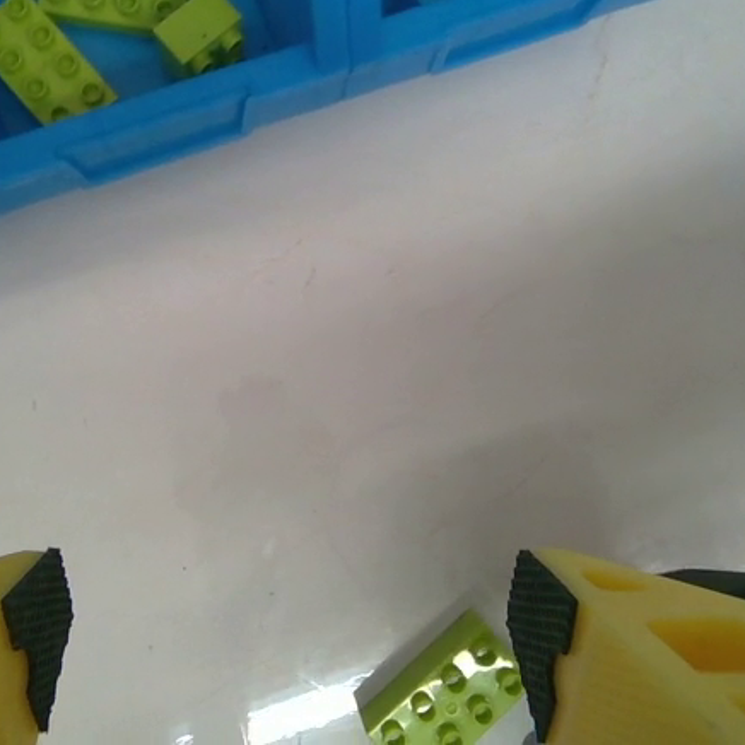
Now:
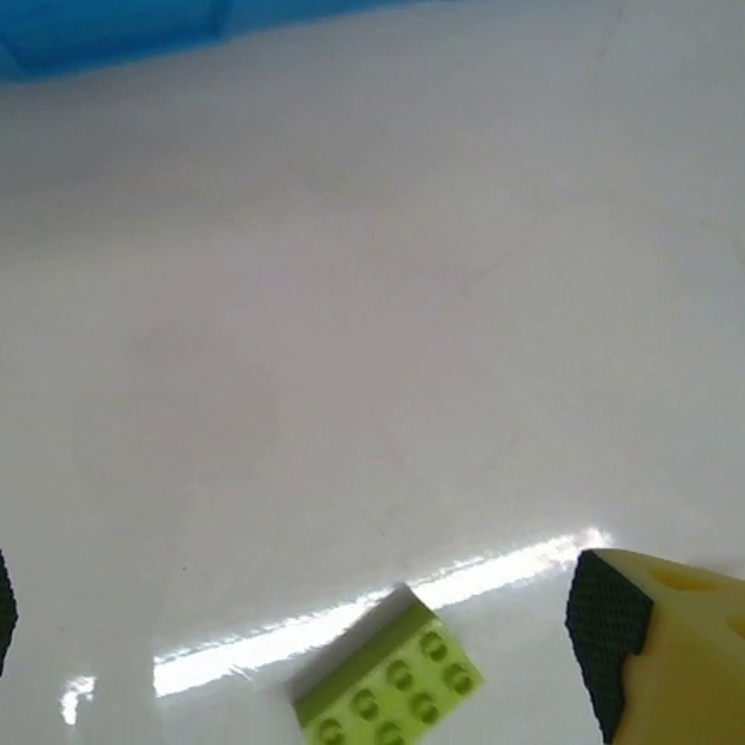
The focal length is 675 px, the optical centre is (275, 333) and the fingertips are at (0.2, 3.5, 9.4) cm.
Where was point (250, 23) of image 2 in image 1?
[266, 118]
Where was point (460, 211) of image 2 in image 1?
[470, 252]
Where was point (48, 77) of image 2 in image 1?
[109, 181]
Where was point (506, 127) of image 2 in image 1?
[505, 174]
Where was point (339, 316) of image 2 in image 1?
[370, 355]
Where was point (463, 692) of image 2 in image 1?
[515, 694]
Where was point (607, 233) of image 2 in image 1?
[614, 259]
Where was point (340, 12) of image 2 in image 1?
[344, 97]
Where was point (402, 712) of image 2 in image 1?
[458, 713]
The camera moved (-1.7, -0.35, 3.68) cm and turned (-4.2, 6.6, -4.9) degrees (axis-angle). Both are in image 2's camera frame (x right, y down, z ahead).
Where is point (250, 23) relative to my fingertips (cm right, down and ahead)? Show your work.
In image 1: (266, 118)
Lens distortion: small
With the camera's turn undone = (266, 118) rotated by (4.2, -6.6, 4.9) degrees = (208, 57)
Disparity in x = 208 - 250 = -42 px
Pixels from centre = 208 - 275 = -67 px
Depth = (focal length · move right - pixels from centre · move ahead) / disparity = (675 · (-1.7) - (-67) · 3.68) / (-42) = (-1147.5 - (-246.56)) / (-42) = -900.94 / (-42) = 21.5 cm
Right of the camera = (x - centre x) · depth / focal length = (250 - 275) · 21.5 / 675 = -0.8 cm
Down from the camera = (y - centre y) · depth / focal length = (23 - 333) · 21.5 / 675 = -9.9 cm
Offset = (right, down, depth) - fingertips = (-0.8, -9.9, 21.5) - (0.2, 3.5, 9.4) = (-1.0, -13.4, 12.1) cm
If I closed now, would that point be between the fingertips? no
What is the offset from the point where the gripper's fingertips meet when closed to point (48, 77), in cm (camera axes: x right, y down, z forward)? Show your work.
In image 1: (109, 181)
Lens distortion: small
With the camera's turn undone = (109, 181) rotated by (4.2, -6.6, 4.9) degrees = (36, 104)
Disparity in y = 104 - 77 = 27 px
Pixels from centre = 104 - 333 = -229 px
Depth = (focal length · move down - pixels from centre · move ahead) / disparity = (675 · (-0.35) - (-229) · 3.68) / 27 = (-236.25 - (-842.72)) / 27 = 606.47 / 27 = 22.5 cm
Right of the camera = (x - centre x) · depth / focal length = (48 - 275) · 22.5 / 675 = -7.6 cm
Down from the camera = (y - centre y) · depth / focal length = (77 - 333) · 22.5 / 675 = -8.5 cm
Offset = (right, down, depth) - fingertips = (-7.6, -8.5, 22.5) - (0.2, 3.5, 9.4) = (-7.8, -12.0, 13.1) cm
If I closed now, would that point be between the fingertips? no
